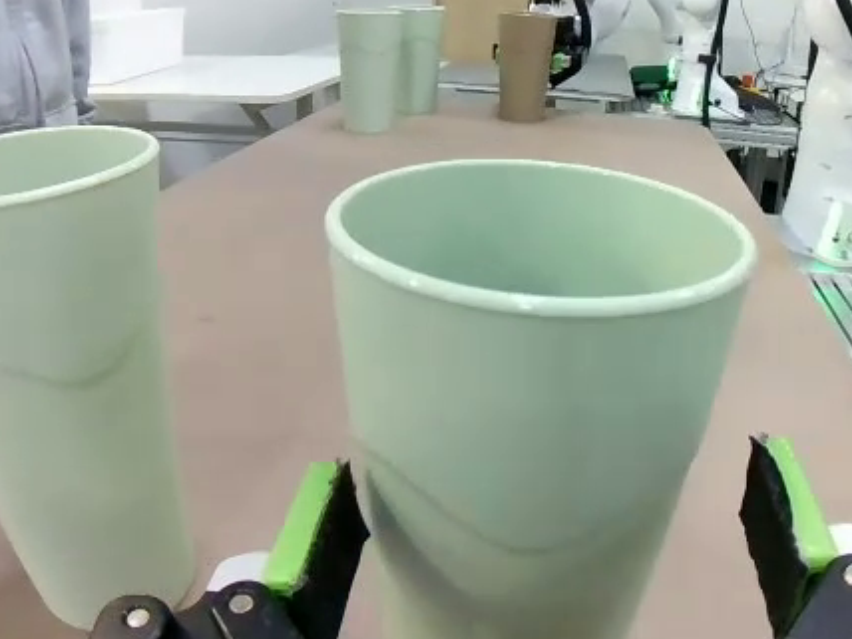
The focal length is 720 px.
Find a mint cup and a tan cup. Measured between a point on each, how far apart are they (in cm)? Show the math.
Mint cup: pixel (536, 309), depth ≈ 10.8 cm
Tan cup: pixel (526, 34), depth ≈ 98.9 cm
Gap across the image ≈ 35.2 cm
Depth gap = 98.9 - 10.8 = 88.1 cm
Distance = sqrt(gap across the image^2 + depth gap^2) = sqrt(35.2^2 + 88.1^2) = 94.9 cm
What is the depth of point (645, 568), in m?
0.15
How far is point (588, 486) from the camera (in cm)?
12.4
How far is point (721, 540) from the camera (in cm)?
27.6
